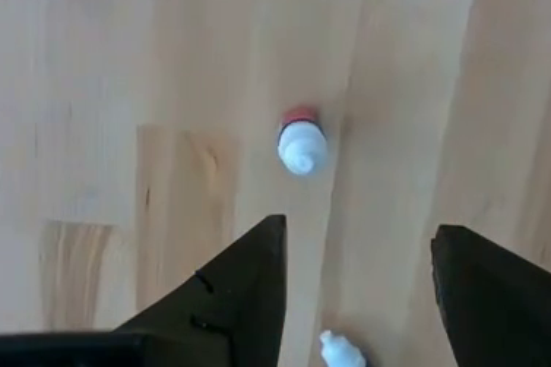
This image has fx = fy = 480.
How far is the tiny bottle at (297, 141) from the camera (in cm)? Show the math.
True size ≈ 1.8 cm
Opposite edges: (278, 141), (326, 141)
Size in pixels = 326 - 278 = 48 px
Distance from the camera = focal length * true size / size in pixels = 480 * 1.8 / 48 = 18.0 cm
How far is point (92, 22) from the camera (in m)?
0.186
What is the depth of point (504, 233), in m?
0.230
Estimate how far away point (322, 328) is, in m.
0.240
